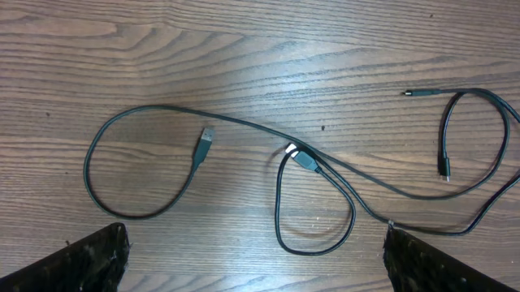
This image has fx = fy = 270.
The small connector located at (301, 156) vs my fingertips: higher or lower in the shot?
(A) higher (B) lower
(A) higher
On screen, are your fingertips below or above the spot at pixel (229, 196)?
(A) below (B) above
(A) below
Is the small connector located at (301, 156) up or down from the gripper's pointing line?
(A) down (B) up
(A) down
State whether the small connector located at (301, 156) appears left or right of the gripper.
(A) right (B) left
(A) right
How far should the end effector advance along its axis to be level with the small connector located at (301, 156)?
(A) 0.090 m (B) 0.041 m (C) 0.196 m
(C) 0.196 m
